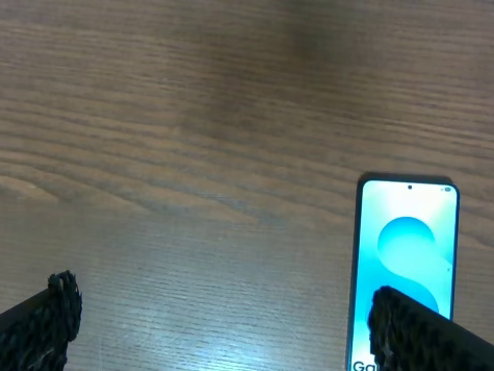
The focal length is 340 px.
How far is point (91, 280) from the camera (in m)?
0.270
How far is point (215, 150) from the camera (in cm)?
27.0
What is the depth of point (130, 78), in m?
0.272
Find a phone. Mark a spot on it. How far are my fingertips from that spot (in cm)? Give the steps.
Where the fingertips would meet: at (220, 307), depth ≈ 9.5 cm
Phone: at (407, 203), depth ≈ 25.7 cm
Forward = object depth - fingertip depth = 25.7 - 9.5 = 16.2 cm
Right of the fingertips ≈ 14.1 cm
Down from the fingertips ≈ -2.2 cm
Straight-line distance = √(forward² + right² + down²) = √(16.2² + 14.1² + (-2.2)²) = 21.6 cm
